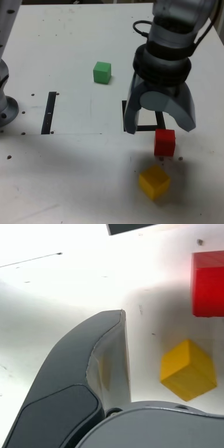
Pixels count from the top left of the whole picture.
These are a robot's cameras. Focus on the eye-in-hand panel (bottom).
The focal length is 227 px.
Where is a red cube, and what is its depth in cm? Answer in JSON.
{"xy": [223, 282], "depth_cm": 15.9}
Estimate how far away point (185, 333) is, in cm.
23.7
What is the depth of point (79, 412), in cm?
6.7
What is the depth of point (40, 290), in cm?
24.2
